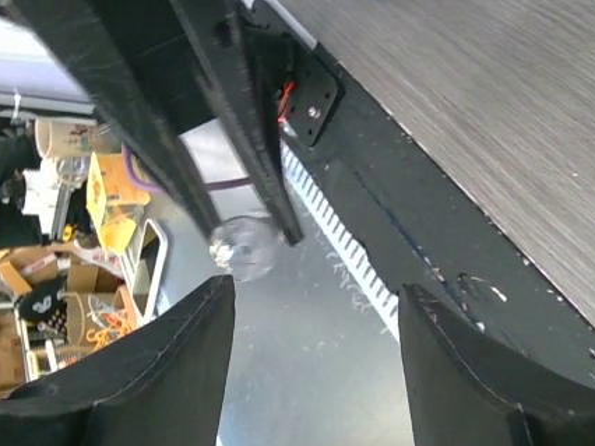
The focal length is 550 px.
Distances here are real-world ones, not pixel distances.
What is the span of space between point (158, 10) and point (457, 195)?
254mm

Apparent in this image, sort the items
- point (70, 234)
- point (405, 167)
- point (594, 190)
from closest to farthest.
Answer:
point (594, 190), point (405, 167), point (70, 234)

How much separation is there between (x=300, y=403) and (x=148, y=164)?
15.59 inches

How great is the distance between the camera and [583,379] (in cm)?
30.5

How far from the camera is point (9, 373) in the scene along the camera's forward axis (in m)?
3.858

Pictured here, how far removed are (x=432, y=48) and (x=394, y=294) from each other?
0.620ft

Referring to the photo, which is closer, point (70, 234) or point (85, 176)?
point (85, 176)

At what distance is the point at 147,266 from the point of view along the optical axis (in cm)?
87.4

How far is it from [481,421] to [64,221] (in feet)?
5.060

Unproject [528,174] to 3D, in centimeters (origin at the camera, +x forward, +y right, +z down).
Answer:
(33.5, 14.5, -3.1)

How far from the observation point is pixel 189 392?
10.1cm

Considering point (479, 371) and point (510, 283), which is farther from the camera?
point (510, 283)

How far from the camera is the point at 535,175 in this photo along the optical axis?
331 mm

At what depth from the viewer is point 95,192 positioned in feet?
2.978

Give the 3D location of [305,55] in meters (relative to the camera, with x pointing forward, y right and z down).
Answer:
(0.526, 0.008, -0.161)

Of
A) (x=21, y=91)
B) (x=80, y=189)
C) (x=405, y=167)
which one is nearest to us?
(x=405, y=167)

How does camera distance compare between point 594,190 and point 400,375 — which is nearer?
point 594,190

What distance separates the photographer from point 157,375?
83mm

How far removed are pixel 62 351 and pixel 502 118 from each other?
3466mm

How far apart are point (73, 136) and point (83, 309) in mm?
2648

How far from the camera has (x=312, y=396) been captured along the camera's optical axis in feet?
1.718

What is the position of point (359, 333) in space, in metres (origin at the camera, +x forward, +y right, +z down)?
(0.467, 0.054, 0.095)

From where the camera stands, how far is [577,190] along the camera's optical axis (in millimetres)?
309
